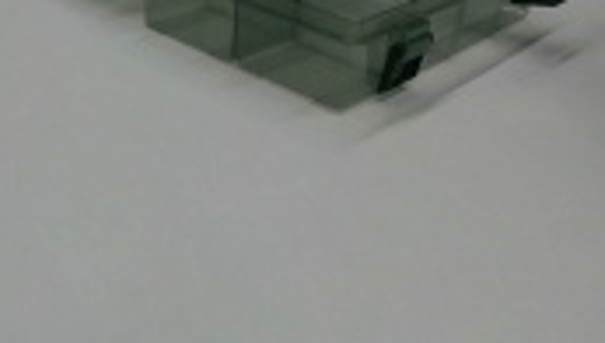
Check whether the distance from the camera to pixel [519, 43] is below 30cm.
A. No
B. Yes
A. No
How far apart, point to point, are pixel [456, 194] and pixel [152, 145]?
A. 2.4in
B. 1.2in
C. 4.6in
C. 4.6in
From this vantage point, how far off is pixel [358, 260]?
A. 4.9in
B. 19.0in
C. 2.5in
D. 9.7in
D. 9.7in
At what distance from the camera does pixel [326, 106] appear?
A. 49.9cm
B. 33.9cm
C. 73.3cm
B. 33.9cm
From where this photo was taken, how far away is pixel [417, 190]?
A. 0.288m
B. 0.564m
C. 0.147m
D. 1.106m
A. 0.288m
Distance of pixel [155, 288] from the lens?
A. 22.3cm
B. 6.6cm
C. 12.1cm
A. 22.3cm
